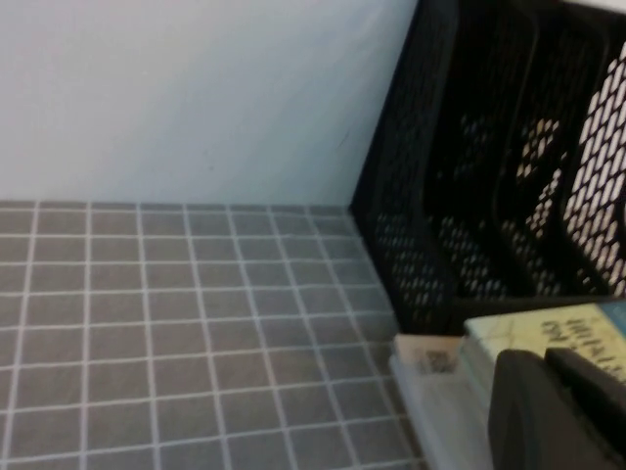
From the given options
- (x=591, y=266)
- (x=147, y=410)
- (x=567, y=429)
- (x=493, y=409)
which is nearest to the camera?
(x=567, y=429)

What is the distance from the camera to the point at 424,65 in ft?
1.845

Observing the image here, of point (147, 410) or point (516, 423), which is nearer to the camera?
point (516, 423)

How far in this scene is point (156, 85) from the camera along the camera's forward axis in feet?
1.836

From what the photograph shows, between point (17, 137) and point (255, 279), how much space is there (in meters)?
0.260

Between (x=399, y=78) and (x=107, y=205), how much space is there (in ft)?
1.104

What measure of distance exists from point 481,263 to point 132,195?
0.406m

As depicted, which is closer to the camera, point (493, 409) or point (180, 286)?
point (493, 409)

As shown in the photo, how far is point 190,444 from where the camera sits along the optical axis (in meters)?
0.435

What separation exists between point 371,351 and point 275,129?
0.832 ft

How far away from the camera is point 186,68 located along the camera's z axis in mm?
557

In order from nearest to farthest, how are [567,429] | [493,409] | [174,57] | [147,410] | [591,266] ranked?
[567,429] → [493,409] → [147,410] → [174,57] → [591,266]

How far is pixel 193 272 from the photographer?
1.919ft

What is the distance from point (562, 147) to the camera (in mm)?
695

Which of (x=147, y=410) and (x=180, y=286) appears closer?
(x=147, y=410)

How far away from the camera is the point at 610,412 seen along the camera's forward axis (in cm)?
8.7

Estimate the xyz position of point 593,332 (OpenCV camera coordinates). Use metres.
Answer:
(0.192, 0.060, 0.403)

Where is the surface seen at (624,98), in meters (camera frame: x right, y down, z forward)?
(0.340, -0.157, 0.642)

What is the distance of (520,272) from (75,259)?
0.468m

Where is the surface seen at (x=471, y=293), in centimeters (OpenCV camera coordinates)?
(18.0, 5.5, 65.4)

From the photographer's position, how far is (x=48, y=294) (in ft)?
1.709

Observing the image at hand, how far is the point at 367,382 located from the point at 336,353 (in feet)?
0.126

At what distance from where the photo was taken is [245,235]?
0.653 metres
